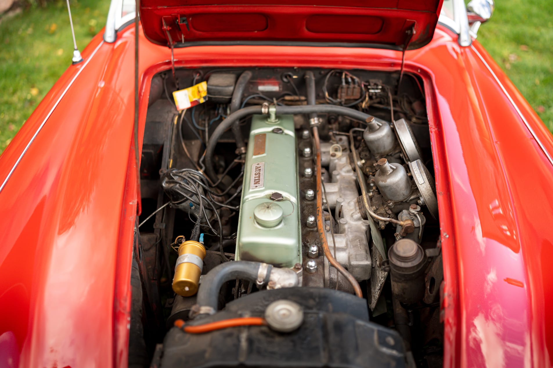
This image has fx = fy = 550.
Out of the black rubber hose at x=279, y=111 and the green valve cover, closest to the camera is the green valve cover.
